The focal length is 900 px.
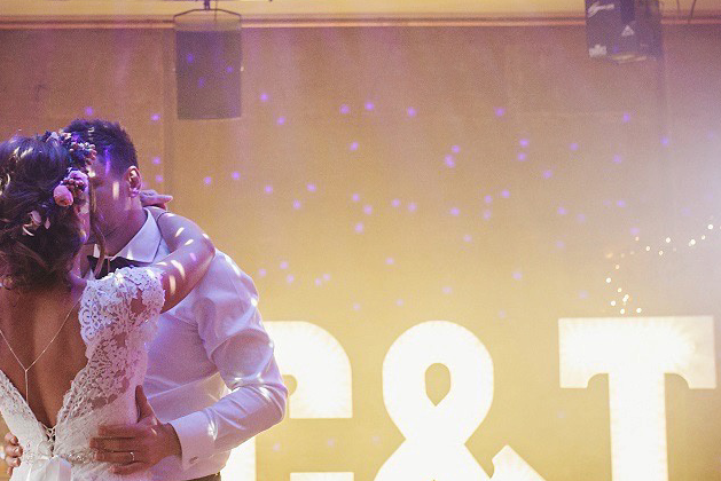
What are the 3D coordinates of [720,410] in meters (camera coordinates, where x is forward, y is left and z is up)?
(4.81, -1.92, -0.91)

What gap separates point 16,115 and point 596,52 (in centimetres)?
300

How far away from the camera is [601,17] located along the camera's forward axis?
4.31m

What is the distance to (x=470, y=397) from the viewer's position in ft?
14.4

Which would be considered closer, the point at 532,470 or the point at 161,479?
the point at 161,479

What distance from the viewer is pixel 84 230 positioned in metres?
1.65

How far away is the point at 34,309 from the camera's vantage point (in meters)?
1.64

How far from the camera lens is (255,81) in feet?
16.3

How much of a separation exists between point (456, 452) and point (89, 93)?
2.71m

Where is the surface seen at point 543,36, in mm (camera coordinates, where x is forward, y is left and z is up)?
(5058, -1007, 1121)

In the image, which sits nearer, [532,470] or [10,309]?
[10,309]

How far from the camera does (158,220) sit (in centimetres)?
207

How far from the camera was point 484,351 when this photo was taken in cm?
440

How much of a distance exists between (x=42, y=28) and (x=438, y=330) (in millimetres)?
2672

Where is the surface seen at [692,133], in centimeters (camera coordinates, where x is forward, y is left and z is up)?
(501, -182, 58)

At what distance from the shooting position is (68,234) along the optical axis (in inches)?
63.6

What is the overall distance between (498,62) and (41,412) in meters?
3.87

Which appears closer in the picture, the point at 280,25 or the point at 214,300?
the point at 214,300

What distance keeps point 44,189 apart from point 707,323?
11.6ft

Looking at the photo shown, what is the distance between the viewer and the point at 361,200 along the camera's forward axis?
16.2 ft

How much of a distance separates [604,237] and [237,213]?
1.99 metres
